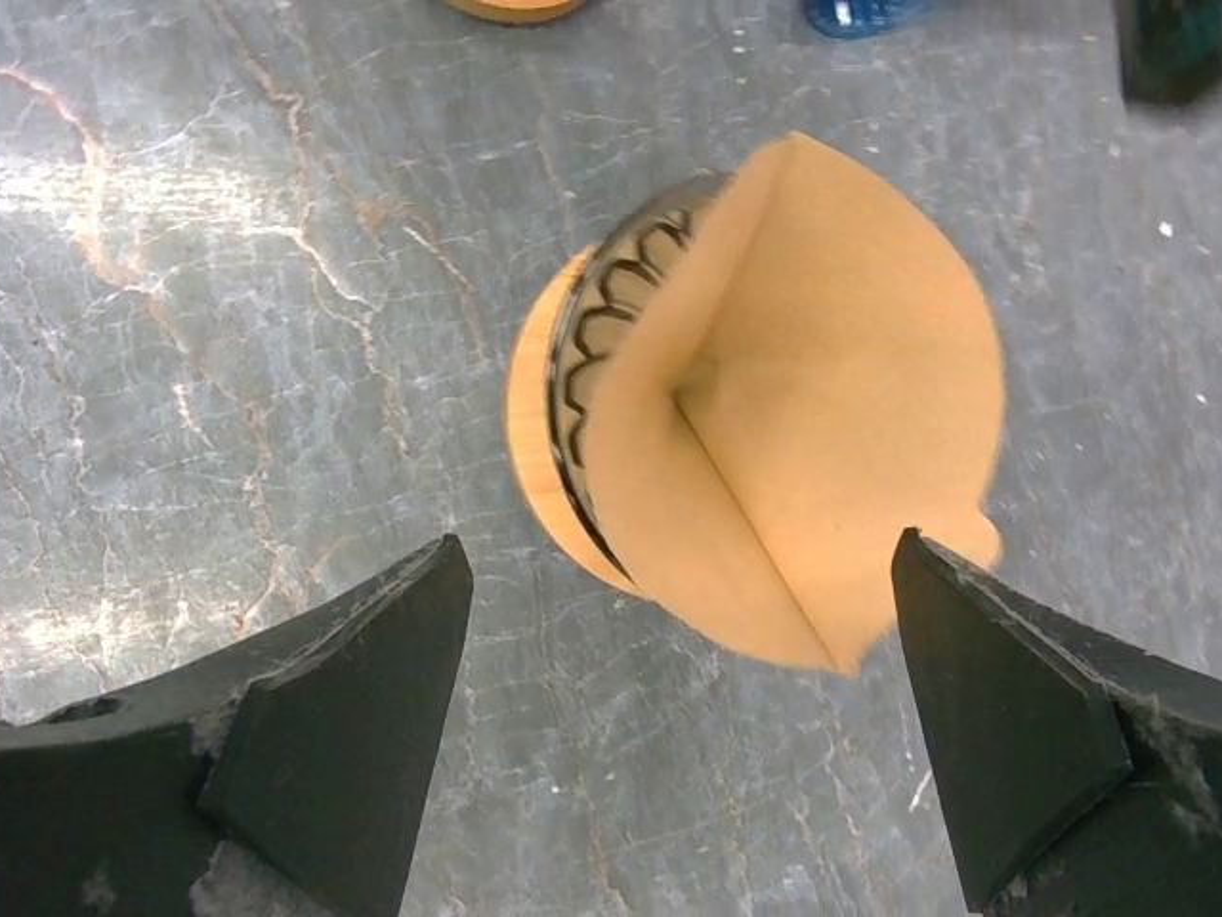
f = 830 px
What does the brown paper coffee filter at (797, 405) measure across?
9.4 centimeters
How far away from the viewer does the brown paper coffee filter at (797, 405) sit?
22.7 centimeters
